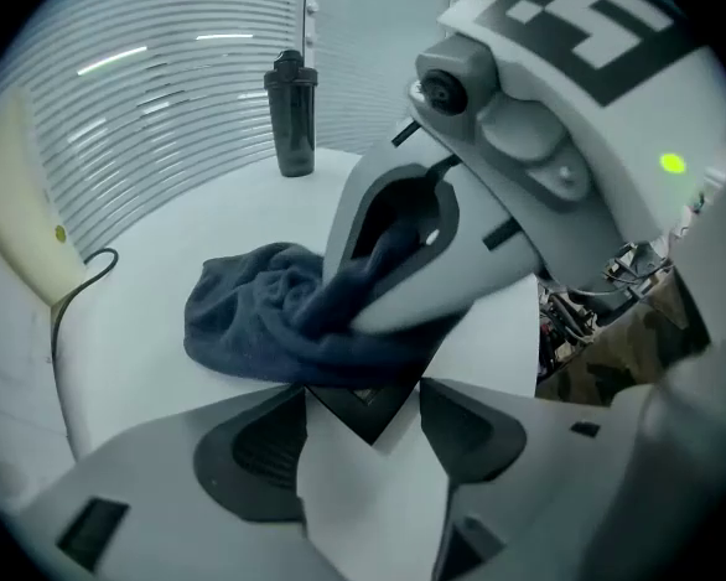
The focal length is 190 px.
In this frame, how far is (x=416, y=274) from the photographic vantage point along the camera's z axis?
0.096 metres

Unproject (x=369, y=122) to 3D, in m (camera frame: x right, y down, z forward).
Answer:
(0.032, -0.683, 0.601)

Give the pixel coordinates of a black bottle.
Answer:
(291, 114)

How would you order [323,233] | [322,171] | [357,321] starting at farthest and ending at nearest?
[322,171], [323,233], [357,321]

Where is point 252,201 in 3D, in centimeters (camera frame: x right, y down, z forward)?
(-17.6, -14.2, 25.3)

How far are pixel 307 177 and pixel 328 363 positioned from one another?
34.5 cm

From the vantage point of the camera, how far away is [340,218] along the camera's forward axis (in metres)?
0.117

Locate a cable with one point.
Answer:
[113, 263]

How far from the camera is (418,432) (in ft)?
0.316

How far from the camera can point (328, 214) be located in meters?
0.235

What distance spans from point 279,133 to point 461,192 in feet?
1.116

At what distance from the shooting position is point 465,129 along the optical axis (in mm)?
66

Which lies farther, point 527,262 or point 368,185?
point 368,185

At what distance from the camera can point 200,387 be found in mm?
97

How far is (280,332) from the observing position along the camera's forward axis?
98mm

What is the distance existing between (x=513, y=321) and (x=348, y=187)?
7.35 inches

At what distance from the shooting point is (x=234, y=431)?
0.030 meters

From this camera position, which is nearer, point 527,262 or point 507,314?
point 527,262

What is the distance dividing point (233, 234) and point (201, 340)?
0.161 meters
